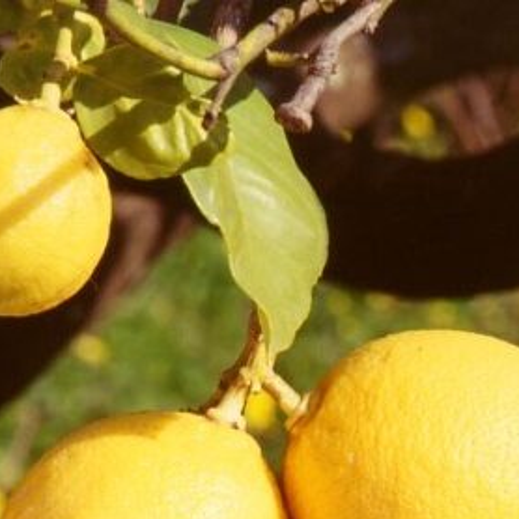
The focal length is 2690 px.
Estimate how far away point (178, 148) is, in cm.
56.2
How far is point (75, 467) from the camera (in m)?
0.607
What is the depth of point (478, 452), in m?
0.618
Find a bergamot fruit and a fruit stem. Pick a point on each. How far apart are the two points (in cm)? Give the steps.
Bergamot fruit: pixel (445, 488), depth ≈ 61.5 cm
Fruit stem: pixel (239, 379), depth ≈ 63.7 cm
Difference across the image ≈ 5.4 cm
Depth difference = 63.7 − 61.5 = 2.2 cm
Straight-line distance = √(difference across the image² + depth difference²) = √(5.4² + 2.2²) = 5.8 cm
